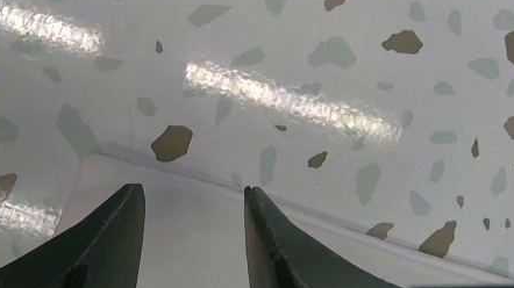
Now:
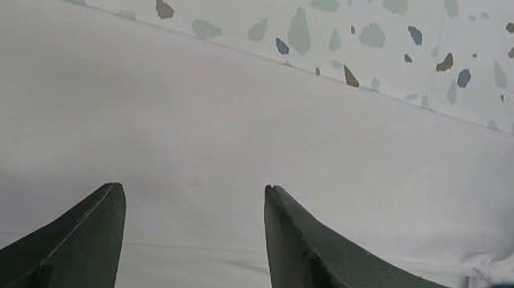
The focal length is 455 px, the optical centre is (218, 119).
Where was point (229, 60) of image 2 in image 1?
out of view
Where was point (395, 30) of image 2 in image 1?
out of view
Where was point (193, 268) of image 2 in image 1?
out of view
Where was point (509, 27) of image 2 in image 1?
out of view
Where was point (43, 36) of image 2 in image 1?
out of view
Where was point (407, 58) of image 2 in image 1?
out of view
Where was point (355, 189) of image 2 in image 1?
out of view
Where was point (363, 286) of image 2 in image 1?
on the gripper
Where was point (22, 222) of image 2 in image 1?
out of view
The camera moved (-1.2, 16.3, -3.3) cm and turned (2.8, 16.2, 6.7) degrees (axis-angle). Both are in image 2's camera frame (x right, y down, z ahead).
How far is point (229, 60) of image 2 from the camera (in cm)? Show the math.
Match in image 1: out of view, so can't triangulate
Depth ≈ 25.0 cm
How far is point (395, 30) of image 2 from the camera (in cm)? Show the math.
Match in image 1: out of view, so can't triangulate
Depth ≈ 30.1 cm
